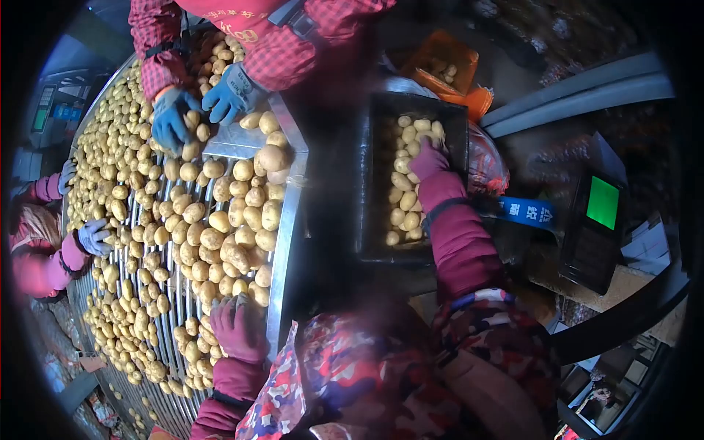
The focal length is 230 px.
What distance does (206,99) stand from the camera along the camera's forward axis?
11.41 inches

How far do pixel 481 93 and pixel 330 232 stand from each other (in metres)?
0.781

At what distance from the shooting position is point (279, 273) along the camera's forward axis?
0.359m

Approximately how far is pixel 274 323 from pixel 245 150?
0.333 meters

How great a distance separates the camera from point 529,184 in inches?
43.06

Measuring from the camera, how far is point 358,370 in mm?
156

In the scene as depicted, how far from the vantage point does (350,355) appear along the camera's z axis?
17.6cm

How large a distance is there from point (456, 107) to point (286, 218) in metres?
0.466

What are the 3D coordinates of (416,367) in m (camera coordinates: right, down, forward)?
(0.052, 0.121, 0.151)

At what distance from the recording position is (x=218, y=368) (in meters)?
0.294

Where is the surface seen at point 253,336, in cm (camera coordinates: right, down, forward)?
(-17.8, 20.8, 33.7)

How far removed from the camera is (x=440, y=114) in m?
0.541

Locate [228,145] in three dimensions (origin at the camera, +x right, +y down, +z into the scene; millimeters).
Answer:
(-252, -152, 388)

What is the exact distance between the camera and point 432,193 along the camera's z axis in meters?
0.428

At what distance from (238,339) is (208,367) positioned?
19.4 centimetres

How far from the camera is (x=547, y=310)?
3.545ft

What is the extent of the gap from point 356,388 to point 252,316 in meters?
0.285
